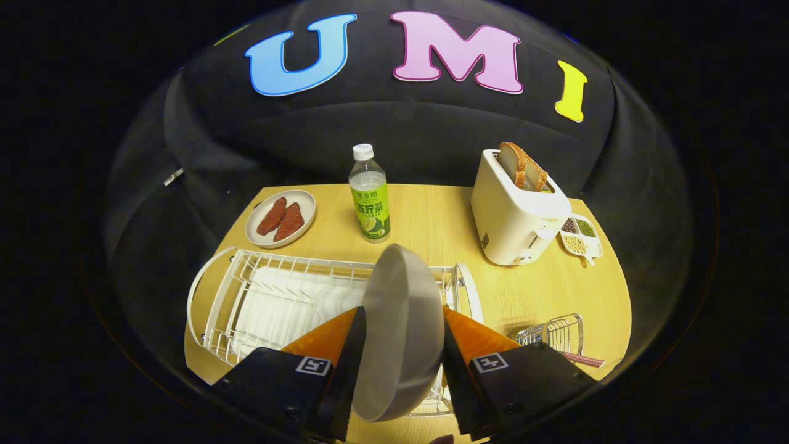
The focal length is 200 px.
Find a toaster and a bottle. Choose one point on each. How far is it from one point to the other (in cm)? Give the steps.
Toaster: pixel (515, 213), depth ≈ 25.3 cm
Bottle: pixel (368, 194), depth ≈ 30.1 cm
Offset in the image plane ≈ 21.3 cm
Depth offset = 30.1 − 25.3 = 4.8 cm
Total distance = √(offset in the image plane² + depth offset²) = √(21.3² + 4.8²) = 21.8 cm
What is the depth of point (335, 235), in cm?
39.8
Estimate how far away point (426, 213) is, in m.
0.444
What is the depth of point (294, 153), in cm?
49.8
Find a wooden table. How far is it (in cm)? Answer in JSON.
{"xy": [444, 222], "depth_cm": 42.1}
